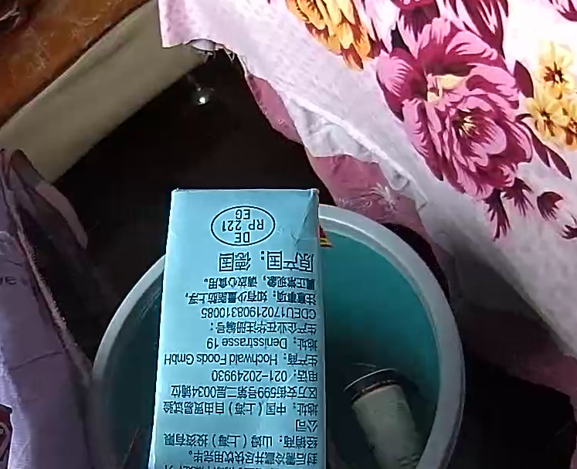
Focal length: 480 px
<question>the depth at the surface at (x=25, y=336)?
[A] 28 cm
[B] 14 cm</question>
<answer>A</answer>
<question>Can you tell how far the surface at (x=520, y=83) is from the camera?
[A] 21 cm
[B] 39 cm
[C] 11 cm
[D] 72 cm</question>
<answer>A</answer>
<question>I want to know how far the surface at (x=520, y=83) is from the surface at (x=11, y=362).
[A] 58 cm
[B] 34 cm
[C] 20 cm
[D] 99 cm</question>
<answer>B</answer>
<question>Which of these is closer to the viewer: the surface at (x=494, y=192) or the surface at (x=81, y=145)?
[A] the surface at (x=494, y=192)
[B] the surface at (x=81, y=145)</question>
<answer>A</answer>
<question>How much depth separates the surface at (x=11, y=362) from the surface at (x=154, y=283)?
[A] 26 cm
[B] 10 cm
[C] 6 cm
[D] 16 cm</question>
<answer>C</answer>
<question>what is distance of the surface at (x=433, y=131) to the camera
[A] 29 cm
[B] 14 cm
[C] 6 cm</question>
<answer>A</answer>
